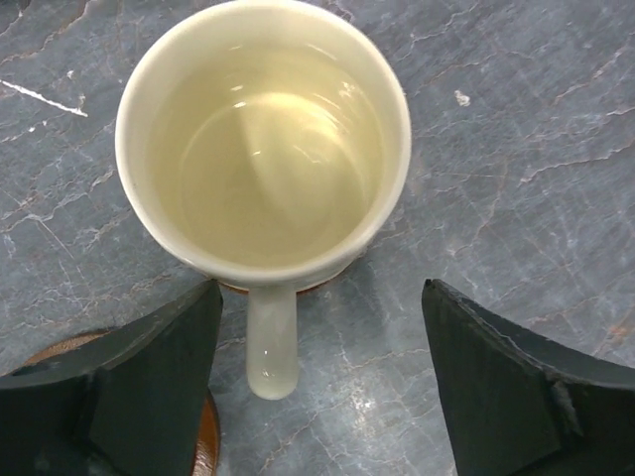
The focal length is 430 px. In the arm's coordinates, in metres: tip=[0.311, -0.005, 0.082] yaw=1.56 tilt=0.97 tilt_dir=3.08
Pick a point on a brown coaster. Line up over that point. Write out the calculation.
Brown coaster: pixel (208, 448)
Spot straight below the gripper: (310, 283)
Offset right in the picture ≈ -0.049 m
Offset up in the picture ≈ -0.080 m
Picture right, in the arm's axes = (cos(yaw), sin(yaw)) = (cos(1.56), sin(1.56)) = (0.011, 1.000)
Picture up, in the arm's axes = (-sin(yaw), cos(yaw)) = (-1.000, 0.011)
Move = offset right · picture right + offset up · picture up = -0.049 · (0.011, 1.000) + (-0.080) · (-1.000, 0.011) = (0.079, -0.050) m
New position = tip + move = (0.311, -0.005) + (0.079, -0.050) = (0.390, -0.055) m
Length of the move = √(0.079² + (-0.050)²) = 0.093 m
Lined up before moving (within 0.02 m)? 0.093 ≥ 0.02, so no
